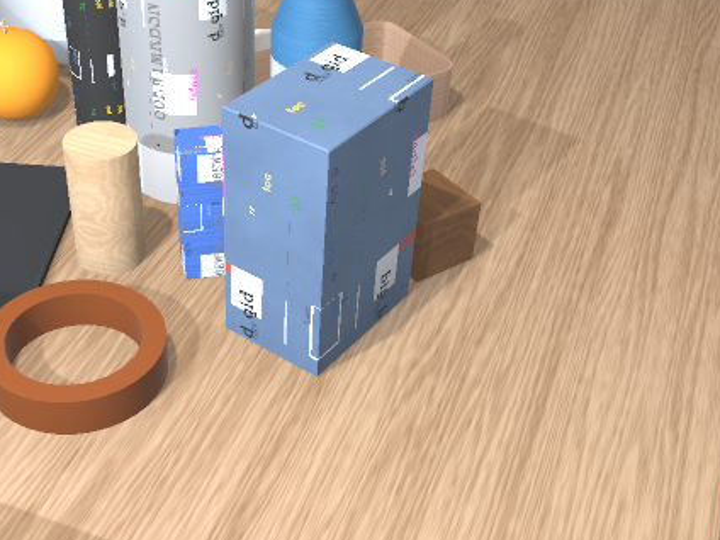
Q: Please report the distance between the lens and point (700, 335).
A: About 66.4 centimetres.
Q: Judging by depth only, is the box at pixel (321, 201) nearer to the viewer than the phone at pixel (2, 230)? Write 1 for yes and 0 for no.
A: 1
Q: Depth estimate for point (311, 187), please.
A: About 54.0 centimetres.
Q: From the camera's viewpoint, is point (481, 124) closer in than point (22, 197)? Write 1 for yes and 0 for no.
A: 0
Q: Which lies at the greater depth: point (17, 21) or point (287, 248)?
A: Point (17, 21).
